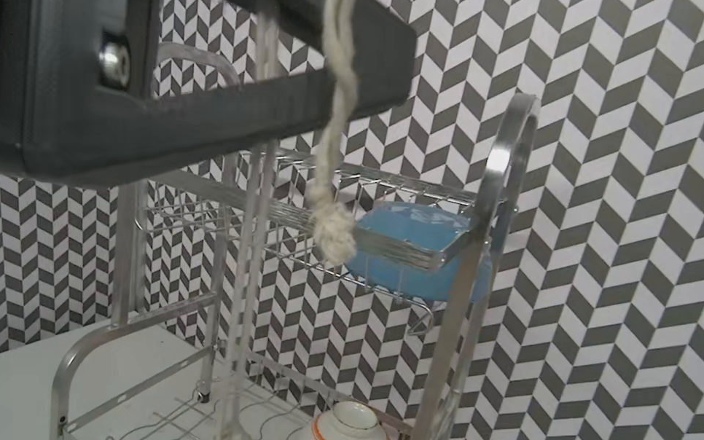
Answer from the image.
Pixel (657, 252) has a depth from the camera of 500 millimetres.
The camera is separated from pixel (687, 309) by 496 millimetres.
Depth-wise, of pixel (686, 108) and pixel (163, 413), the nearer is pixel (686, 108).
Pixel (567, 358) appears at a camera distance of 537 millimetres.
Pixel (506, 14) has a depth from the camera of 525 millimetres.
